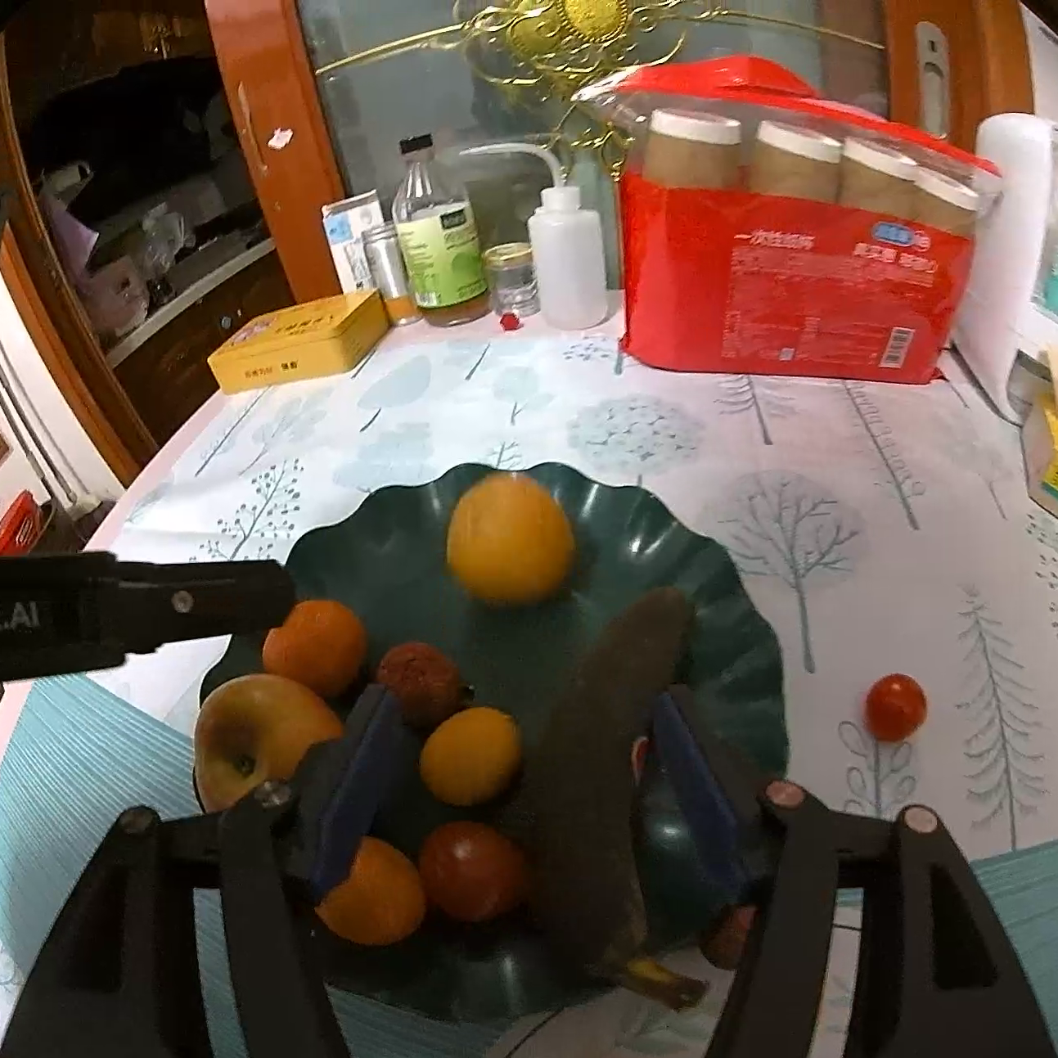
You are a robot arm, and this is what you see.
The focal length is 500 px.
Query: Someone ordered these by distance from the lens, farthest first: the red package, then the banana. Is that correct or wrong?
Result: Correct
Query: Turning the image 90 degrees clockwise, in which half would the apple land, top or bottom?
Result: Top
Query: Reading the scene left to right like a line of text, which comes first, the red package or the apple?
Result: The apple
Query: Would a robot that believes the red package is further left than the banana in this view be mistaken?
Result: Yes
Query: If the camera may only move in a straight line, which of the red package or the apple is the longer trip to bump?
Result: The red package
